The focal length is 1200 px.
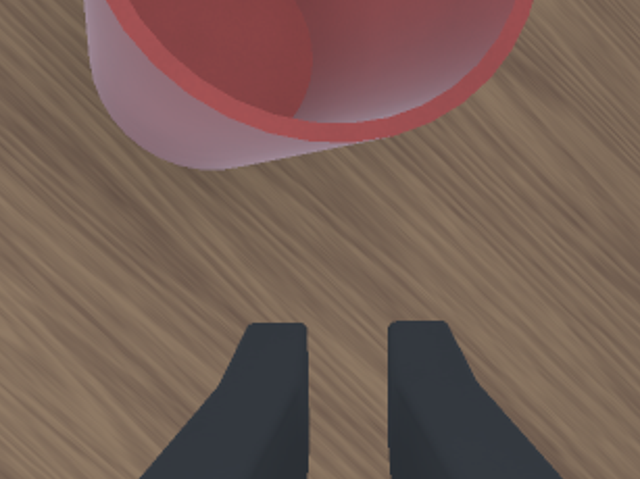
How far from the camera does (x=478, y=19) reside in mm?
202

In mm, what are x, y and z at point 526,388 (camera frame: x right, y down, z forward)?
(49, 35, 285)

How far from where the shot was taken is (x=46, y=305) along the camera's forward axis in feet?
0.840

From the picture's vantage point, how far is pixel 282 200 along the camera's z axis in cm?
27.3

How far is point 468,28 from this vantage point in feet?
0.671

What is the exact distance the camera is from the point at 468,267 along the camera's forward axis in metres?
0.284

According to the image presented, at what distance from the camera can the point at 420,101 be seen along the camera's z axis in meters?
0.191

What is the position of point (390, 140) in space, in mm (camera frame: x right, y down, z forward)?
(17, -23, 282)

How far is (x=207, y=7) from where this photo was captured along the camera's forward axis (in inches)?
10.58

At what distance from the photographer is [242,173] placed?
0.271 metres

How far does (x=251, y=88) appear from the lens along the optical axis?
270 mm
